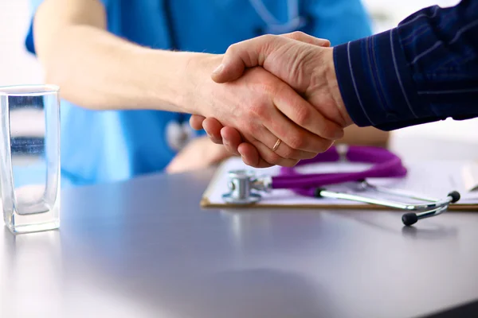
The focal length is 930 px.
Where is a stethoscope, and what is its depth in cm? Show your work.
Position in the image: (318, 181)
Endpoints: (229, 176), (458, 192)
Size in the image = sqrt((458 - 229)**2 + (192 - 176)**2) = 230 px
Physical size ~ 29.8 cm
Distance = focal length * physical size / size in the image = 930 * 29.8 / 230 = 120.5 cm
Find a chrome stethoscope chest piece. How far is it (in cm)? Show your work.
Position in the image: (240, 188)
Endpoints: (239, 170), (242, 203)
Size in the image = sqrt((242 - 239)**2 + (203 - 170)**2) = 33 px
Physical size ~ 4.2 cm
Distance = focal length * physical size / size in the image = 930 * 4.2 / 33 = 118.4 cm
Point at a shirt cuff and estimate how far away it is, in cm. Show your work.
Position in the image: (379, 83)
Endpoints: (350, 41), (407, 126)
Size in the image = sqrt((407 - 350)**2 + (126 - 41)**2) = 102 px
Physical size ~ 12.2 cm
Distance = focal length * physical size / size in the image = 930 * 12.2 / 102 = 111.2 cm
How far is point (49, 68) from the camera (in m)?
1.524
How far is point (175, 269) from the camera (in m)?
0.949
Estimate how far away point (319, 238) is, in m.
1.034
